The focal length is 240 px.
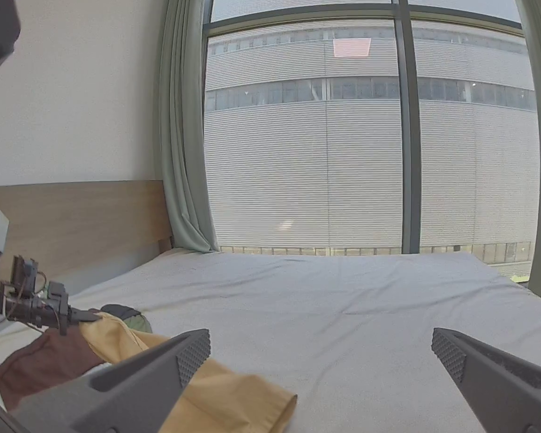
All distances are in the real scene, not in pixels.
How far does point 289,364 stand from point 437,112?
152.3 cm

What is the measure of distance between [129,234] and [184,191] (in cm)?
42.8

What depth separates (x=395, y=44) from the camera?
4.212 feet

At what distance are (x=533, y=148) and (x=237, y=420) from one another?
203.2cm

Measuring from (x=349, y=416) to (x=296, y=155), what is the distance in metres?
1.407

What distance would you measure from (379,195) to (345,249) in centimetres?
41.6

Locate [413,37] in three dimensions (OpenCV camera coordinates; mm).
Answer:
(885, -1187, 1171)

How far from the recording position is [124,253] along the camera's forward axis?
1.316 meters

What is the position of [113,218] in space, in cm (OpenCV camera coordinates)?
(-86.9, 1.7, 125.5)

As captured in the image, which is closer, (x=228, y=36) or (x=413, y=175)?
(x=413, y=175)

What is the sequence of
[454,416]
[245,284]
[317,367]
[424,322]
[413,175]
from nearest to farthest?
[454,416], [317,367], [424,322], [245,284], [413,175]

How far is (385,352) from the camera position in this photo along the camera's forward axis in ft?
1.737

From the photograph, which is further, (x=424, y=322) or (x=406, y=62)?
(x=406, y=62)

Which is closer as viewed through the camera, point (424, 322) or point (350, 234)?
point (424, 322)

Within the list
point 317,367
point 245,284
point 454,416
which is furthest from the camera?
point 245,284

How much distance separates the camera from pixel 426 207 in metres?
1.260

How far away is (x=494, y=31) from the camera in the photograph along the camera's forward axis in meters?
0.972

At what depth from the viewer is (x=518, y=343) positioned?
0.390 m

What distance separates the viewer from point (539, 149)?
2.976 ft

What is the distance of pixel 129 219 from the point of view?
4.466 ft

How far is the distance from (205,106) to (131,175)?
0.689 metres

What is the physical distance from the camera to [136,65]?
138.3cm

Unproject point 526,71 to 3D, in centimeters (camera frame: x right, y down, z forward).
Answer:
(170.2, -102.0, 91.3)
